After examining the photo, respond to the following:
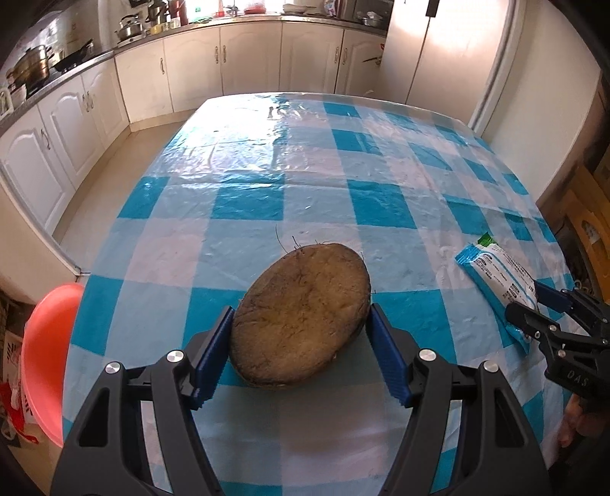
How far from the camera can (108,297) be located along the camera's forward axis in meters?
0.118

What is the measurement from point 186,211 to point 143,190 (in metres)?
0.065

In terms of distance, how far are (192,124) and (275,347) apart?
0.305m

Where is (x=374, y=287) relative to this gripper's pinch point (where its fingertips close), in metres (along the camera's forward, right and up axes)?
(0.014, 0.047, 0.010)

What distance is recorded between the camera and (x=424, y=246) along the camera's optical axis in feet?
0.554

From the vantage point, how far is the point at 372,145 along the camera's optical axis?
0.846 feet

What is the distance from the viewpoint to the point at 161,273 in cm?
13.5

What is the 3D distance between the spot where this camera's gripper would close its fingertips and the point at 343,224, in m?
0.075

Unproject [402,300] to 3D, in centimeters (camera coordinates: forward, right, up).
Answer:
(14.0, 6.6, -3.3)

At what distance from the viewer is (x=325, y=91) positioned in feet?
4.658

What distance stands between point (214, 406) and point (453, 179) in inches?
12.78

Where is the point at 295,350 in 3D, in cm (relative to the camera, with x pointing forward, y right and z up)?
(9.7, -0.3, -4.5)

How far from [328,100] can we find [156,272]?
37.1 centimetres

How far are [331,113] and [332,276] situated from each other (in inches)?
11.43

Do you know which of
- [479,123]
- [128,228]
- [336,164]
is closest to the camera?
[128,228]

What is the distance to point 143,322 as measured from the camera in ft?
0.373

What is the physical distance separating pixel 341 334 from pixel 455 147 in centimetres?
38.3

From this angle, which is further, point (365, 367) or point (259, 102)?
point (259, 102)

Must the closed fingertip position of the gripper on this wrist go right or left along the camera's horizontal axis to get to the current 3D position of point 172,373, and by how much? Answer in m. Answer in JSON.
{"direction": "left", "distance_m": 0.043}

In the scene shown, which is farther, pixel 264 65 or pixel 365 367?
pixel 264 65

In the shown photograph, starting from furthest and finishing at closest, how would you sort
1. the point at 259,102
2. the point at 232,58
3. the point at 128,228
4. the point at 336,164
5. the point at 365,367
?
the point at 232,58
the point at 259,102
the point at 336,164
the point at 128,228
the point at 365,367

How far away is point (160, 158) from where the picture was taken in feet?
0.695

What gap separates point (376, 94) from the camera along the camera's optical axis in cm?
110.7

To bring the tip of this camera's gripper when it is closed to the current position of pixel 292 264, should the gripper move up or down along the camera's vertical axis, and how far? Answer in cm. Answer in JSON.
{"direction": "up", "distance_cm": 2.6}

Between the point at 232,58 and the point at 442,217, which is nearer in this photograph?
the point at 442,217

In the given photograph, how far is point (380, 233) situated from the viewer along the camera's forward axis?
0.172 m

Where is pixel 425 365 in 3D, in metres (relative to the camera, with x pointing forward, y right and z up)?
(0.065, 0.042, -0.040)
